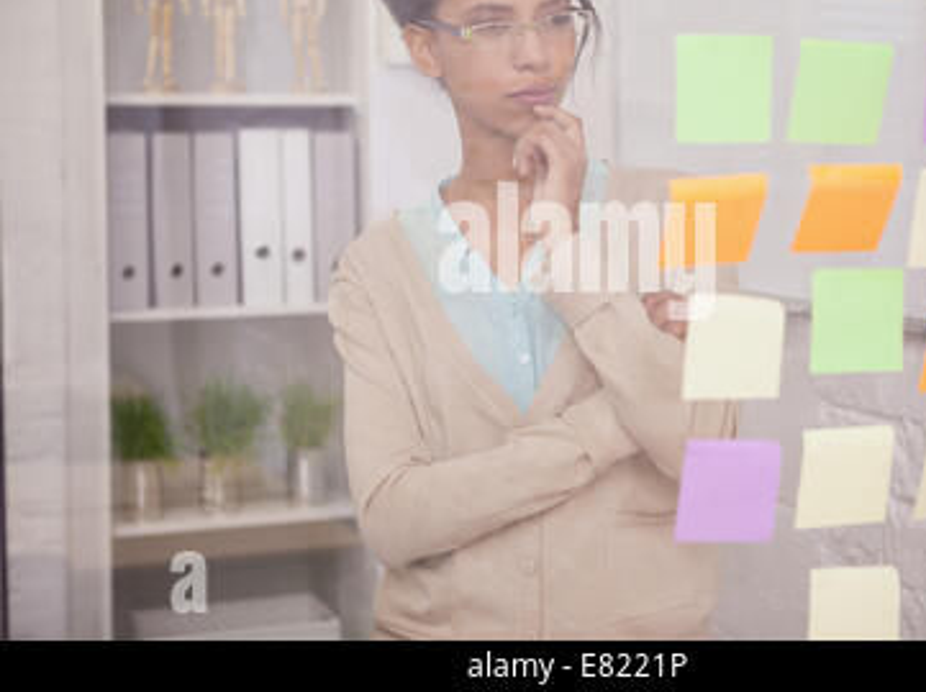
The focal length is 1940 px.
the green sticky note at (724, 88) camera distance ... 1.41 m
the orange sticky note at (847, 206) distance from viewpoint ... 1.45 m
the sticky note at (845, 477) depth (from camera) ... 1.46 m
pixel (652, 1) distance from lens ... 1.39 m
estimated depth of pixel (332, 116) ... 1.34 m
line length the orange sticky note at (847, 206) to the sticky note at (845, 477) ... 0.20 m
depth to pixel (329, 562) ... 1.37 m
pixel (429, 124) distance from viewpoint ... 1.35 m
